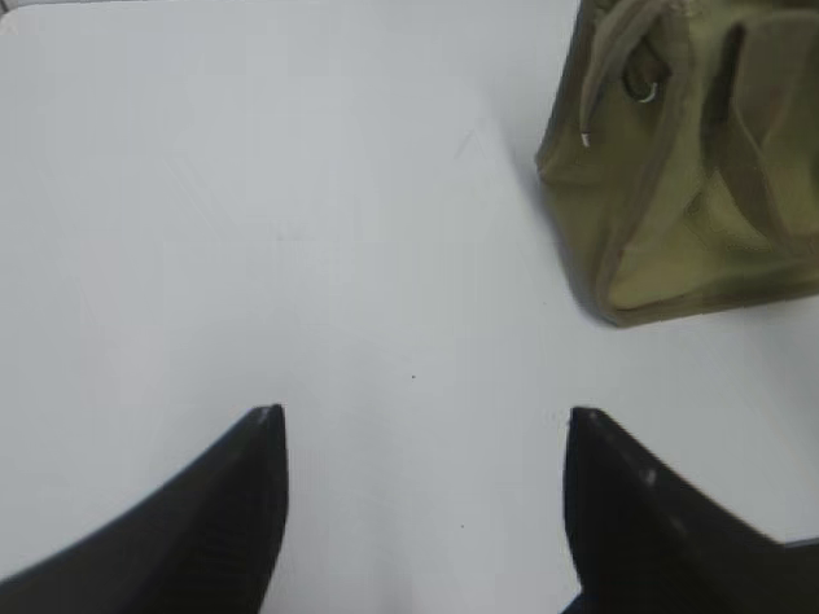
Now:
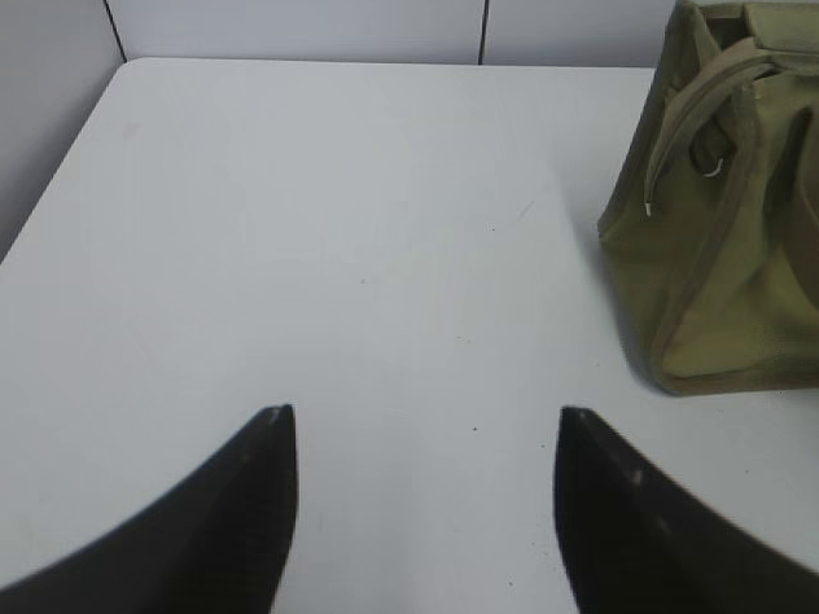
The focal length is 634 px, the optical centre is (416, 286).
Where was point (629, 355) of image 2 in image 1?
[574, 291]
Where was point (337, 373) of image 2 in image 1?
[278, 340]
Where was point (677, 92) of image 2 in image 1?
[605, 13]
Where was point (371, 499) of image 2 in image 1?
[326, 467]
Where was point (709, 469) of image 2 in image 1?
[658, 397]
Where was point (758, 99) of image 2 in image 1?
[690, 16]
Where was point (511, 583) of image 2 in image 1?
[473, 533]
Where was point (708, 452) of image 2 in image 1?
[656, 380]
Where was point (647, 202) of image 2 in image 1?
[583, 133]
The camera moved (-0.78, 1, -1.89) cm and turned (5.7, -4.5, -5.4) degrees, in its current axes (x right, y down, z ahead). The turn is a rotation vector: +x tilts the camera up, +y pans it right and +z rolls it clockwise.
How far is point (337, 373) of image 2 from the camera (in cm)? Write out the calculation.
In image 1: (278, 340)
Lens distortion: small
Corrected for the turn = (278, 340) rotated by (-5.7, 4.5, 5.4) degrees = (321, 392)
Shift in y = 392 − 373 = 19 px
Pixels from centre = 392 − 286 = 106 px
Depth = (focal length × move down − pixels from centre × move ahead) / shift = (634 × 1 − 106 × (-1.89)) / 19 = (634 − (-200.34)) / 19 = 834.34 / 19 = 43.9 cm
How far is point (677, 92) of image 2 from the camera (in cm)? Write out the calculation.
In image 1: (605, 13)
Lens distortion: small
Corrected for the turn = (605, 13) rotated by (-5.7, 4.5, 5.4) degrees = (675, 99)
Shift in y = 99 − 92 = 7 px, too small to triangulate
Depth by eye ≈ 38.2 cm
